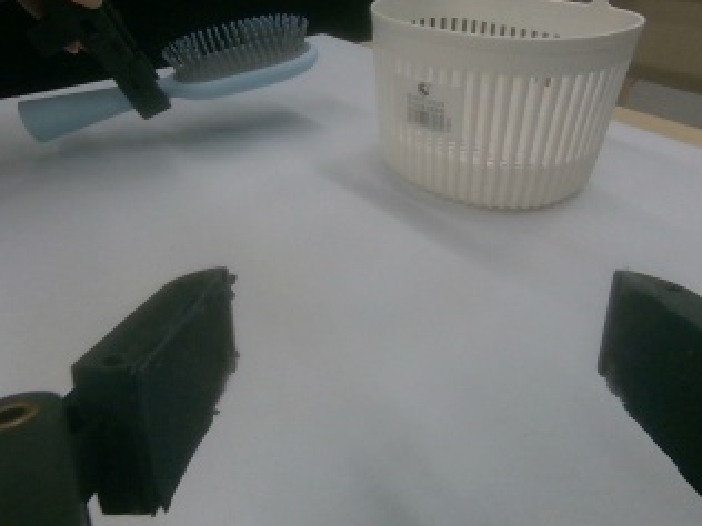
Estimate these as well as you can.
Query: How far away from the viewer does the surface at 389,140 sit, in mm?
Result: Roughly 319 mm
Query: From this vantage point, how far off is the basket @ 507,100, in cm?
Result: Roughly 25.5 cm
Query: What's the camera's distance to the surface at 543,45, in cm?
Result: Roughly 23.2 cm
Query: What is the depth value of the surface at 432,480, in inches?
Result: Roughly 6.6 in
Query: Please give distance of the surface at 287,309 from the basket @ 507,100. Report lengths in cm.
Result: Roughly 16.0 cm
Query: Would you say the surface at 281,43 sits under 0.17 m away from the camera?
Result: No
